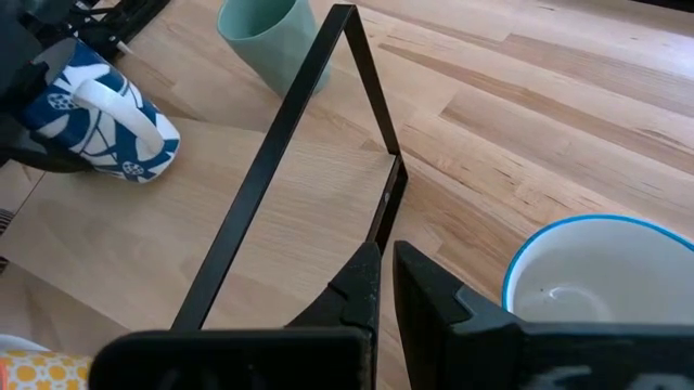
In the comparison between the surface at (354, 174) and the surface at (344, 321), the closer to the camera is the surface at (344, 321).
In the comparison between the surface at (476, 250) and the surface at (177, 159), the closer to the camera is the surface at (476, 250).
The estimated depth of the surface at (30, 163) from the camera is 10.6 inches.
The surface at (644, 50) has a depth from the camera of 11.6 inches.
